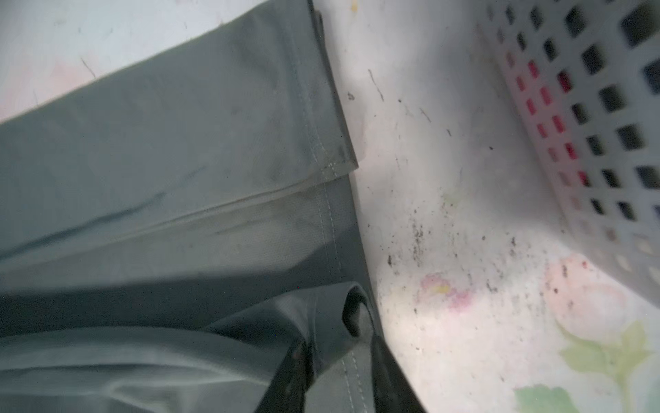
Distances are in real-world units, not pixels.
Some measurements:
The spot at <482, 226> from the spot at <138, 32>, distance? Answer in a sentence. A straight line from the spot at <482, 226> to the spot at <138, 32> would be 0.239 m long.
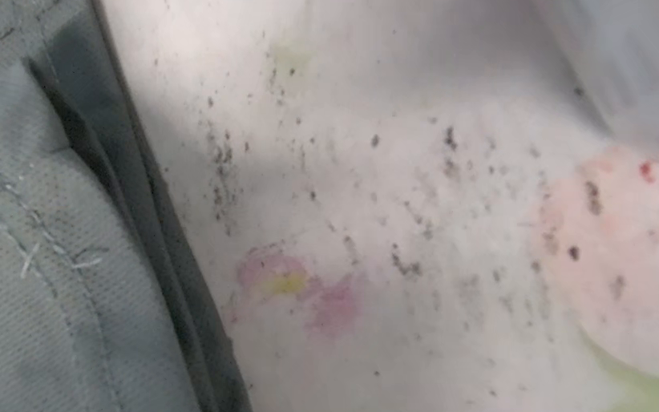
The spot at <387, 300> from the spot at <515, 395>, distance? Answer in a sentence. A straight line from the spot at <387, 300> to the spot at <515, 395> would be 0.030 m long.
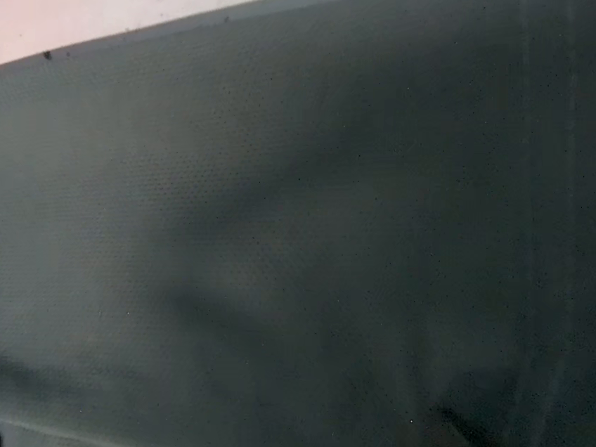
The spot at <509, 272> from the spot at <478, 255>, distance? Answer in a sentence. A straight line from the spot at <509, 272> to the spot at <478, 255> would be 0.006 m long.
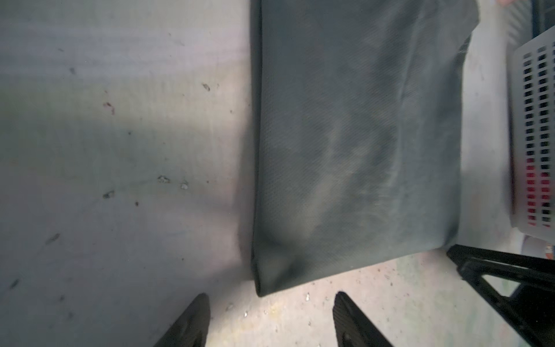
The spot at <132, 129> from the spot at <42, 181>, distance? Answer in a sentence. A straight line from the spot at <132, 129> to the spot at <42, 181> would be 0.036 m long.
